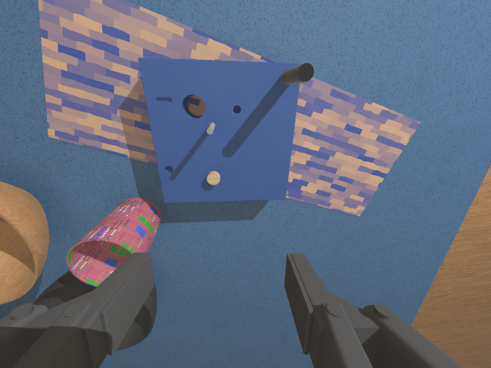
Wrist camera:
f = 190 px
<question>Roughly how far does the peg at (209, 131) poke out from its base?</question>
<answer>1.9 inches</answer>
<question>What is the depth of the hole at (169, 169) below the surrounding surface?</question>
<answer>0.2 inches</answer>
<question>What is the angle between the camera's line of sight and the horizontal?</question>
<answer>65 degrees</answer>
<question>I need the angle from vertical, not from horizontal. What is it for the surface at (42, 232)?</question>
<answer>29 degrees</answer>
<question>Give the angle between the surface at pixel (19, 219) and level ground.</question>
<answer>75 degrees</answer>
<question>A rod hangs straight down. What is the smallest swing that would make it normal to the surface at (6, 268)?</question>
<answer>56 degrees</answer>
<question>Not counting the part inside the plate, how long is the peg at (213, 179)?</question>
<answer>0.3 inches</answer>
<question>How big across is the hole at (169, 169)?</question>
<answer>0.5 inches</answer>
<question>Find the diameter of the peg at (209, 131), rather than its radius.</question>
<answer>0.3 inches</answer>
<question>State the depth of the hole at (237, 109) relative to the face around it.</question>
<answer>0.7 inches</answer>
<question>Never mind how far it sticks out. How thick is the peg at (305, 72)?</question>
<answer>0.7 inches</answer>
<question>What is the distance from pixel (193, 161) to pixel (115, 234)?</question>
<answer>5.6 inches</answer>
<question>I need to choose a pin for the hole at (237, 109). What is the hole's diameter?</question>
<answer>0.4 inches</answer>
